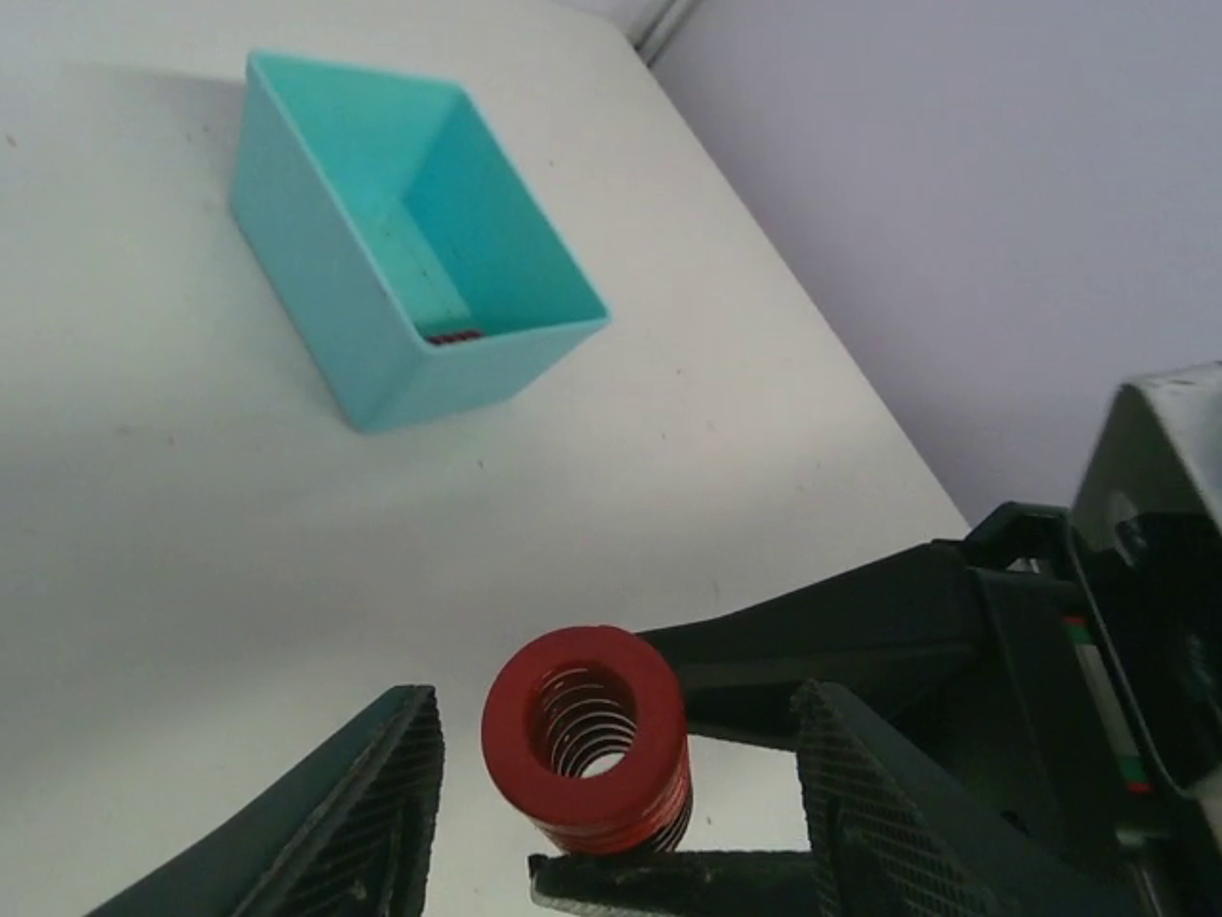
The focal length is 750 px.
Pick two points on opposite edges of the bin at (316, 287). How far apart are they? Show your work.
True span ≈ 12.1 cm
Edges: (277, 294), (501, 146)
Span in the image = sqrt((501 - 277)^2 + (294 - 146)^2) = 268 px
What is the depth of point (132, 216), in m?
0.294
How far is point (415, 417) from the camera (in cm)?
31.6
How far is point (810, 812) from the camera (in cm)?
9.0
